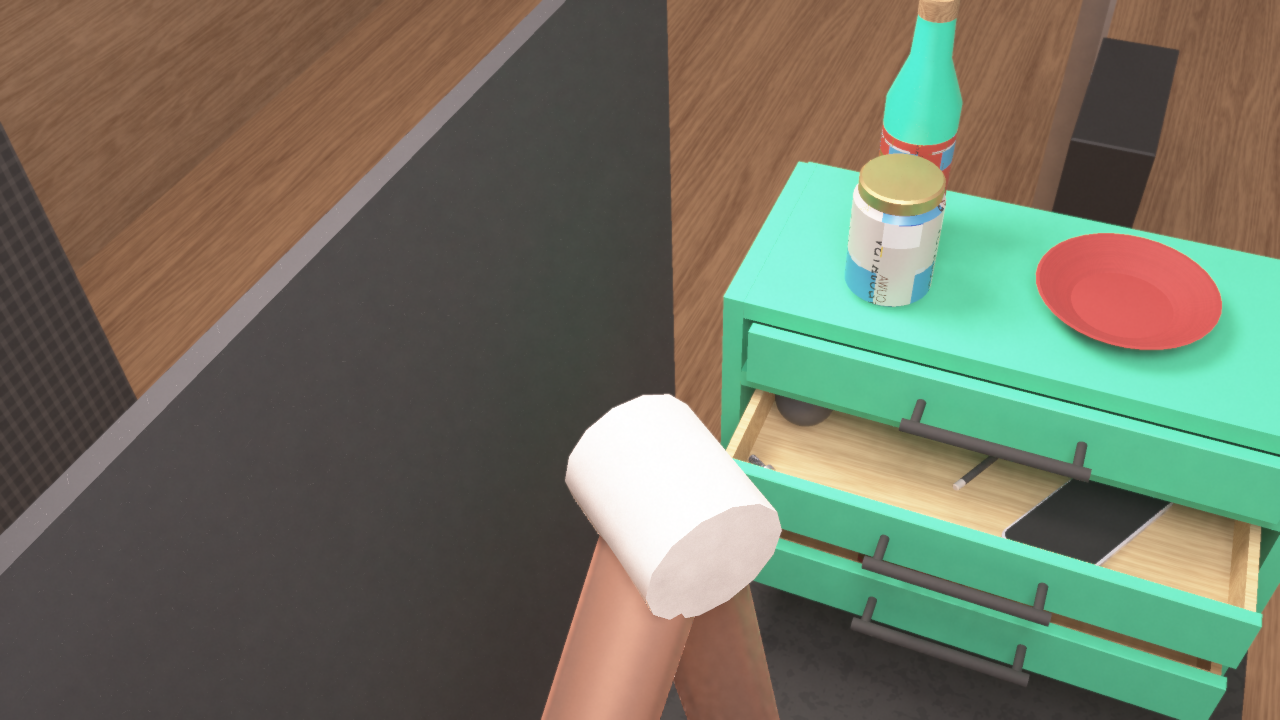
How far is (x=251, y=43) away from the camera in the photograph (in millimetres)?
3512

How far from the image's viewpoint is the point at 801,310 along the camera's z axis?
0.969 meters

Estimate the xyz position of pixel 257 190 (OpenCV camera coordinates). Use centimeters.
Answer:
(-109.1, -48.3, 332.2)

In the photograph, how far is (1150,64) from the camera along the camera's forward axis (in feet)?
8.235

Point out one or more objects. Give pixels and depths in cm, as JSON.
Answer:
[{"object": "phone", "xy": [1087, 520], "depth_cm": 99.2}, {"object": "plate", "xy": [1128, 291], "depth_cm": 96.5}]

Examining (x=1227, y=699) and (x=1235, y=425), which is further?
(x=1227, y=699)

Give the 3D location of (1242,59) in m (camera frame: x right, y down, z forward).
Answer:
(1.877, -0.936, 3.628)

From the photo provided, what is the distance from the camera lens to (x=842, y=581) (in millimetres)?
1016

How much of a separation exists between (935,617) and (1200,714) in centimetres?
21.8

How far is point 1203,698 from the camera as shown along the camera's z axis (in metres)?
0.928

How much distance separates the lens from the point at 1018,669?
95.8 centimetres

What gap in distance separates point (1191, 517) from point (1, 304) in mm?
2032

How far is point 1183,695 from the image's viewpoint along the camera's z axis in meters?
0.935

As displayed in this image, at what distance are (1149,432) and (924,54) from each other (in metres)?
0.336

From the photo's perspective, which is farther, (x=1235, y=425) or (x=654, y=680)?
(x=1235, y=425)

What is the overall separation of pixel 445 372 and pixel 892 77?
2927 millimetres

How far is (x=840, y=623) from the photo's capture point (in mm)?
1150
